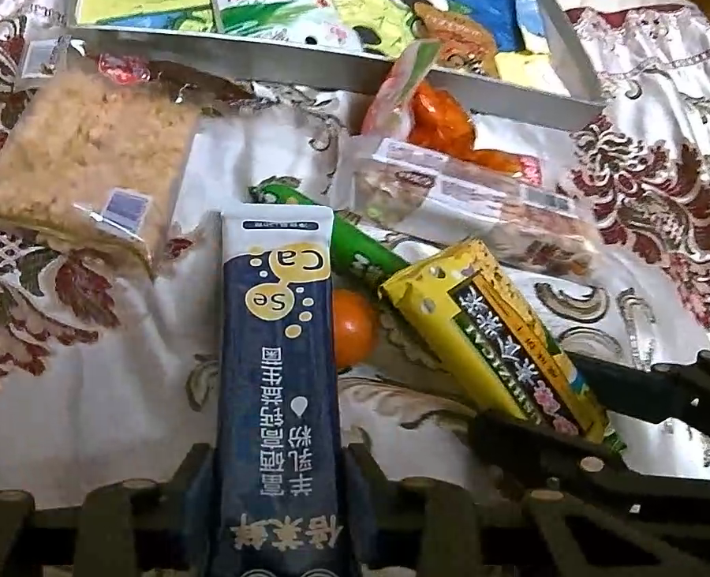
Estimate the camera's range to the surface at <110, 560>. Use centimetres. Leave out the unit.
6.8
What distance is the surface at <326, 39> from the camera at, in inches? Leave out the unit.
12.4
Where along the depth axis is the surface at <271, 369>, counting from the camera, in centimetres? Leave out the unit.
16.5
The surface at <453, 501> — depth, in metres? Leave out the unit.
0.093
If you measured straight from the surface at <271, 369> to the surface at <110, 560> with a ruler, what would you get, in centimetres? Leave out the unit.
9.8
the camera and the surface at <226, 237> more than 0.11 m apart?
Yep.
